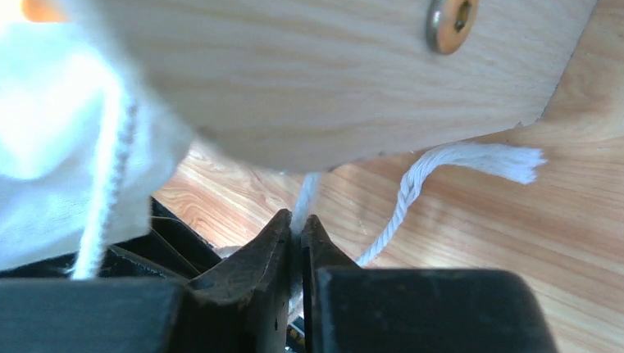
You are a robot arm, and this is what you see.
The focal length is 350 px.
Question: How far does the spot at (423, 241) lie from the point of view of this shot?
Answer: 17.3 cm.

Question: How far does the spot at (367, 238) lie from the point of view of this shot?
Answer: 19.7 cm.

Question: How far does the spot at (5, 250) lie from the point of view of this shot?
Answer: 10.0 cm.

